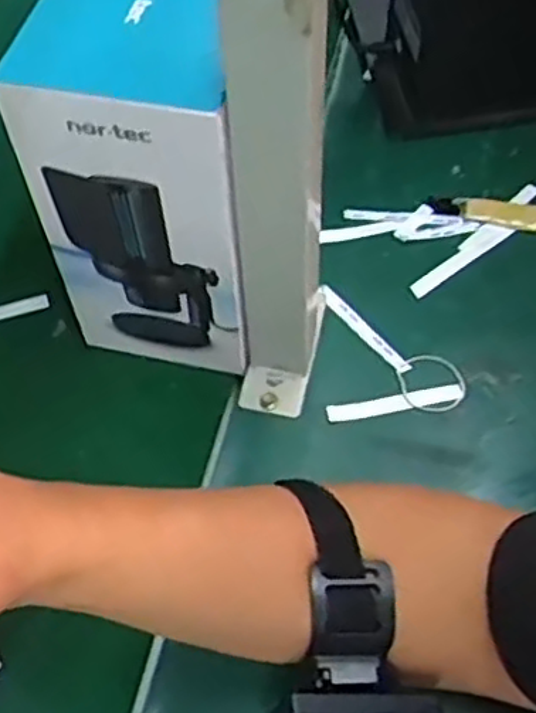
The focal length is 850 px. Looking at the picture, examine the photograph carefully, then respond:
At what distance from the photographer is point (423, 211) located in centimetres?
65.2

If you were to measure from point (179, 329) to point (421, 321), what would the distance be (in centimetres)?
16.7

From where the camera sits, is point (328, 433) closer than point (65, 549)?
No

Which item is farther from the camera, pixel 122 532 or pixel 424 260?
pixel 424 260

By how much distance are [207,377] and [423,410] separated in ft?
0.477

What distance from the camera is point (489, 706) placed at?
1.366 ft

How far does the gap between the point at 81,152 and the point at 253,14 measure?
12.9 cm

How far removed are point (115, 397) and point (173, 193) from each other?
22.1 centimetres

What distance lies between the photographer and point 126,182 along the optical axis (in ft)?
1.419

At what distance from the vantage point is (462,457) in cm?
53.8

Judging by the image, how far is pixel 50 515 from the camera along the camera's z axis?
32.4cm

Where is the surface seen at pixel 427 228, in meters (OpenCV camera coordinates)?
(0.119, -0.095, 0.634)

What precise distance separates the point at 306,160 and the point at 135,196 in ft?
0.317

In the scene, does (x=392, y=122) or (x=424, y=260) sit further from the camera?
(x=392, y=122)

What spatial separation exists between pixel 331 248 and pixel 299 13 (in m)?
0.309

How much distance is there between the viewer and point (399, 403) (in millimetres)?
553

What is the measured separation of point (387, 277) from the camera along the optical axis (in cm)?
61.4

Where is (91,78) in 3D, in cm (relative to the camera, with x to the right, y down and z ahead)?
(-8.8, -13.8, 41.4)

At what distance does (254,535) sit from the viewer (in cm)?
37.1

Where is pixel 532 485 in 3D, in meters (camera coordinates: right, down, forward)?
(0.163, 0.079, 0.537)

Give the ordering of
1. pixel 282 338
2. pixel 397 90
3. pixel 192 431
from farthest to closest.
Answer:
pixel 397 90 → pixel 192 431 → pixel 282 338

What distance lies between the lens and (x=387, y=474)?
0.542 m

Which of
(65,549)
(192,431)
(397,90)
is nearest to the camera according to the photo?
(65,549)
